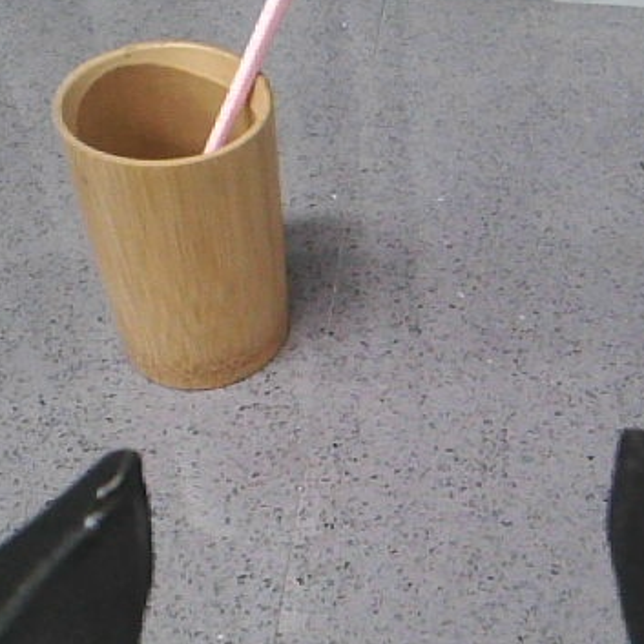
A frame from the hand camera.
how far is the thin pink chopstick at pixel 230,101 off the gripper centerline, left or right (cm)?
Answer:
Left by 6.0 cm
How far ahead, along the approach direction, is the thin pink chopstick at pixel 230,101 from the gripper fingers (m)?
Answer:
0.247 m
